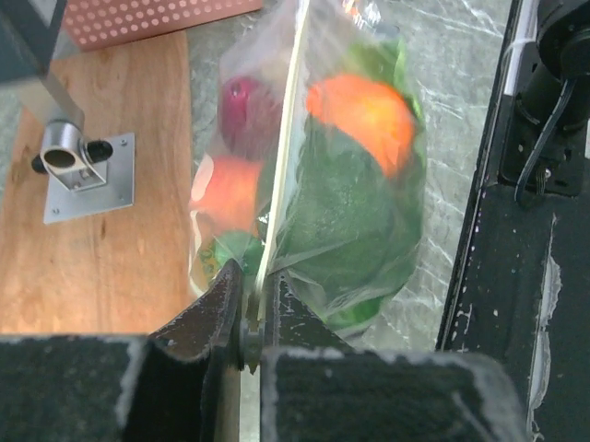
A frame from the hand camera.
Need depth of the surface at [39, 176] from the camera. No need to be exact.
17 inches
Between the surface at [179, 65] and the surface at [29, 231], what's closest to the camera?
the surface at [29, 231]
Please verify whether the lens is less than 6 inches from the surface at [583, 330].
no
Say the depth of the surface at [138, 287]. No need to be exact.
14 inches
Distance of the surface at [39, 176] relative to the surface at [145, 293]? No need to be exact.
8 inches
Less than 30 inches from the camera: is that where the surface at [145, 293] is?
yes
